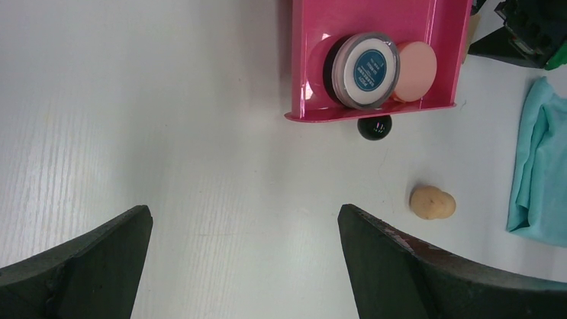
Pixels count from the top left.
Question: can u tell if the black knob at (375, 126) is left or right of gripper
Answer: I'd say right.

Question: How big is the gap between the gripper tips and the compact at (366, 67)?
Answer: 193 mm in a straight line.

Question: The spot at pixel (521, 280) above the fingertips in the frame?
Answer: No.

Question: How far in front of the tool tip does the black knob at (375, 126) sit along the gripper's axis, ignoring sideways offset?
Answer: 137 mm ahead.

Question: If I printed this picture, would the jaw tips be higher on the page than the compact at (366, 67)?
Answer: No.

